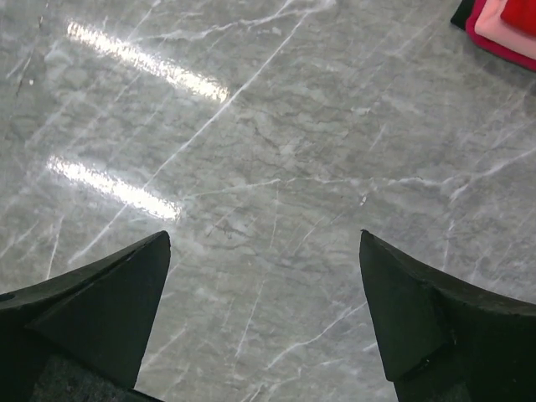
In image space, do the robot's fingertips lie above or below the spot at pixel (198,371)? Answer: above
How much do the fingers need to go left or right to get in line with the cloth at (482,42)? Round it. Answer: 18 cm right
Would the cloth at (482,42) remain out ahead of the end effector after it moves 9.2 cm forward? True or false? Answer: true
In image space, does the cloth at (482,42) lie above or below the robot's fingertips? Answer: above
